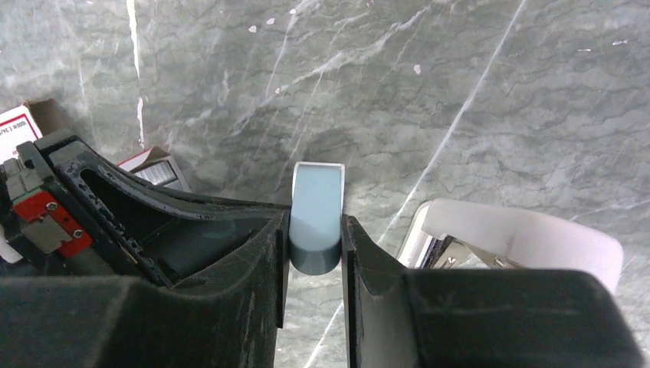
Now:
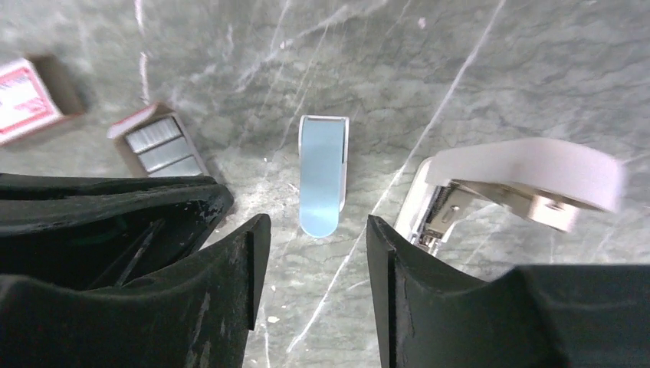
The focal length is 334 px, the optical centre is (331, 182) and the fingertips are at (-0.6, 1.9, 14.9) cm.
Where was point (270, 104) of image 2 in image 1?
[265, 148]
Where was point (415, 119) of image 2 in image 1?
[412, 163]
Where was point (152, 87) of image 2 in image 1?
[148, 131]
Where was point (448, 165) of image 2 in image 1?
[443, 220]
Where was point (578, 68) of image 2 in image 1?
[577, 114]
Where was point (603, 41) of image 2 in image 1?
[602, 87]
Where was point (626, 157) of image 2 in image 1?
[631, 203]
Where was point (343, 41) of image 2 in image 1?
[338, 86]
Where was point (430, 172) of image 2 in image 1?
[426, 222]
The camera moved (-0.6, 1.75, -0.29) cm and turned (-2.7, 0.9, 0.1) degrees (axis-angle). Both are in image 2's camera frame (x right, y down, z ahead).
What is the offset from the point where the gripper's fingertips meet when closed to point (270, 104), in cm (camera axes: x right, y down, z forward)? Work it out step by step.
Same point in image 1: (265, 148)
Lens distortion: small
Without the rotation = (265, 148) rotated by (2.7, -0.9, -0.1) degrees = (259, 132)
Disparity in y = 132 - 104 = 28 px
Pixels from centre = 132 - 182 = -50 px
Depth = (focal length * move down - pixels from centre * move ahead) / disparity = (334 * 1.75 - (-50) * (-0.29)) / 28 = (584.5 - 14.5) / 28 = 570 / 28 = 20.4 cm
Right of the camera = (x - centre x) * depth / focal length = (270 - 331) * 20.4 / 334 = -3.7 cm
Down from the camera = (y - centre y) * depth / focal length = (104 - 182) * 20.4 / 334 = -4.8 cm
Offset = (right, down, depth) - fingertips = (-3.7, -4.8, 20.4) - (-0.6, 1.9, 14.9) = (-3.1, -6.7, 5.5) cm
Would the fingertips close on that exact spot? no
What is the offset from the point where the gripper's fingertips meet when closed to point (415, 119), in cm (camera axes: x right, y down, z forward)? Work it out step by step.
Same point in image 1: (412, 163)
Lens distortion: small
Without the rotation = (412, 163) rotated by (2.7, -0.9, -0.1) degrees = (407, 147)
Disparity in y = 147 - 119 = 28 px
Pixels from centre = 147 - 182 = -35 px
Depth = (focal length * move down - pixels from centre * move ahead) / disparity = (334 * 1.75 - (-35) * (-0.29)) / 28 = (584.5 - 10.15) / 28 = 574.35 / 28 = 20.5 cm
Right of the camera = (x - centre x) * depth / focal length = (415 - 331) * 20.5 / 334 = 5.2 cm
Down from the camera = (y - centre y) * depth / focal length = (119 - 182) * 20.5 / 334 = -3.9 cm
Offset = (right, down, depth) - fingertips = (5.2, -3.9, 20.5) - (-0.6, 1.9, 14.9) = (5.8, -5.8, 5.6) cm
Would the fingertips close on that exact spot? no
